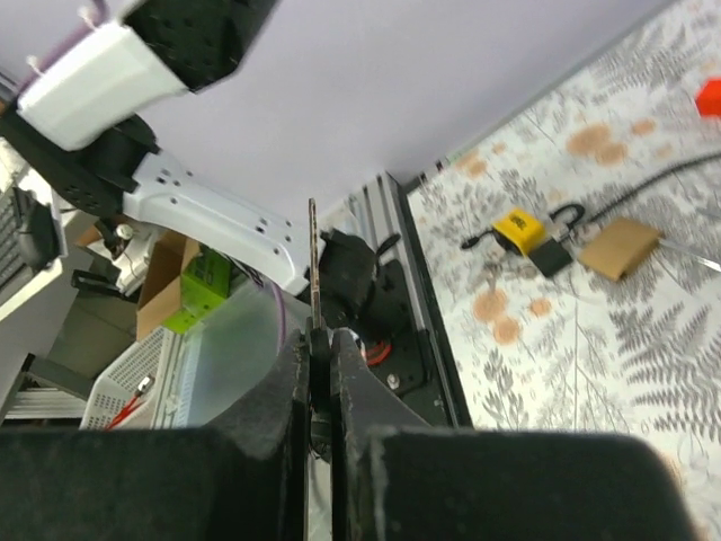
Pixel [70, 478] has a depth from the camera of 3.1 centimetres.
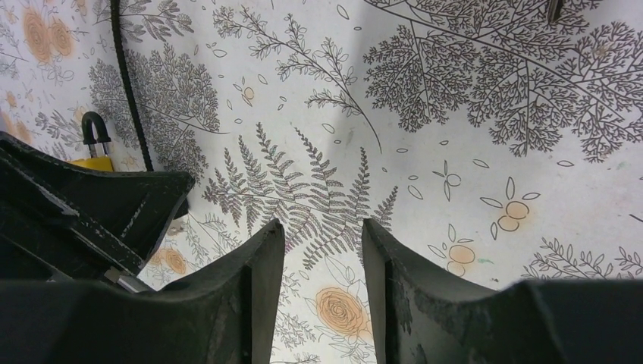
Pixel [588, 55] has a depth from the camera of 12.4 centimetres.
